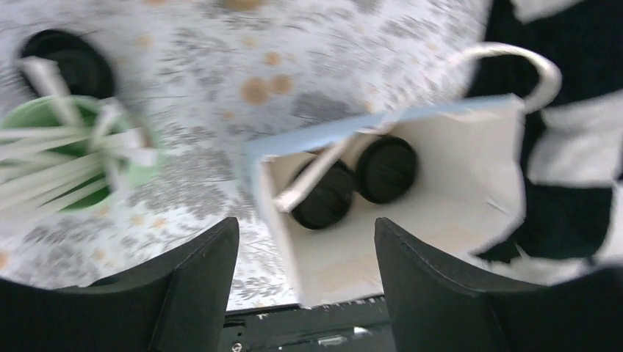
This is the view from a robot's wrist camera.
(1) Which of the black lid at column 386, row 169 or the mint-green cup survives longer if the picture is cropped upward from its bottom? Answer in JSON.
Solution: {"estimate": "the mint-green cup"}
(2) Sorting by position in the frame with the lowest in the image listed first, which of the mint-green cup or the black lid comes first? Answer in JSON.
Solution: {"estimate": "the black lid"}
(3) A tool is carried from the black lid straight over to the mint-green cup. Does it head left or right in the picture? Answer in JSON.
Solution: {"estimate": "left"}
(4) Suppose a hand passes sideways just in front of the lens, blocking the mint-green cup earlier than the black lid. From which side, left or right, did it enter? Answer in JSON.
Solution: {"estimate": "left"}
